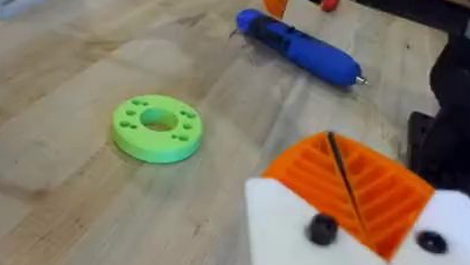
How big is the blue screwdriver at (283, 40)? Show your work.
Actual size ≈ 21.4 cm
Edges: (237, 17), (367, 82)
Size in pixels = √((367 - 237)² + (82 - 17)²) = 145 px
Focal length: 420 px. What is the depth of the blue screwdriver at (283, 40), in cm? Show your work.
Distance from the camera = focal length · actual size / size in pixels = 420 · 21.4 / 145 = 62.0 cm
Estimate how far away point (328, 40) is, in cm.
71.0
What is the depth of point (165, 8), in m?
0.677
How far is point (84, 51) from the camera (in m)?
0.527
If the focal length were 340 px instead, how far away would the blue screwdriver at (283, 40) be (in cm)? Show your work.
Distance from the camera = focal length · actual size / size in pixels = 340 · 21.4 / 145 = 50.2 cm
